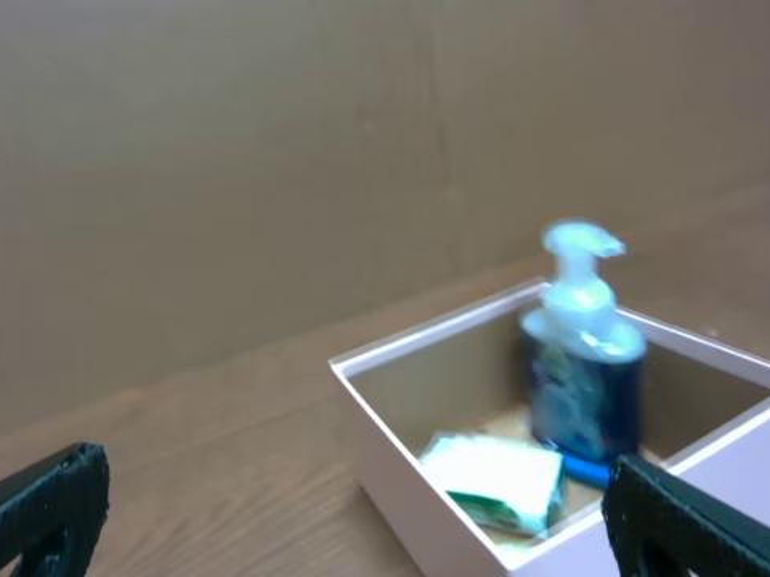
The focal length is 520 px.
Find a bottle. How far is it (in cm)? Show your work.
Pixel: (583, 342)
Edge pixels: (572, 221), (596, 462)
Size in the image = √((596 − 572)² + (462 − 221)²) = 242 px
Actual size ≈ 16.1 cm
Distance from the camera = focal length × actual size / size in the image = 520 × 16.1 / 242 = 34.6 cm
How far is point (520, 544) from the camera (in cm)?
31.0
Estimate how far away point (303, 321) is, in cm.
66.1
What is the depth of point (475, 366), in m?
0.400
